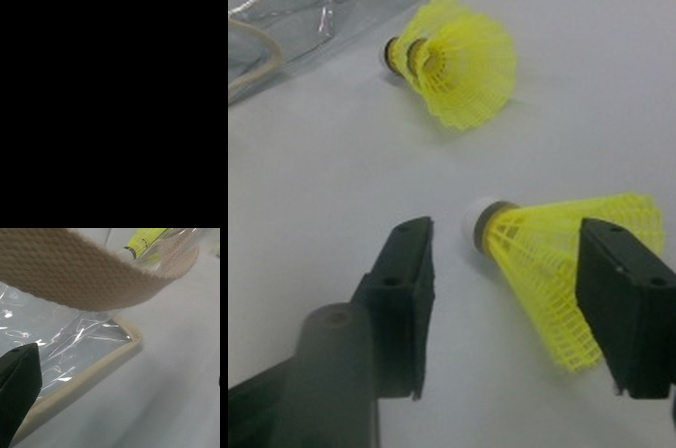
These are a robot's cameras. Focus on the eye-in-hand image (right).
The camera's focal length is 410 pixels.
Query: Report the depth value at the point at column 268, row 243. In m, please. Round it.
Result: 0.23 m
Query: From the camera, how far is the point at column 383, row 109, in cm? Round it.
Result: 29 cm
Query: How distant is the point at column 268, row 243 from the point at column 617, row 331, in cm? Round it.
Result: 20 cm
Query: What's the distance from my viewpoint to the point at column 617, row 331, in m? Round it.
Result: 0.08 m
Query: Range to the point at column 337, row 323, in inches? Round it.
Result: 3 in
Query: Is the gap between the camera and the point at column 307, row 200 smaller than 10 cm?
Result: No
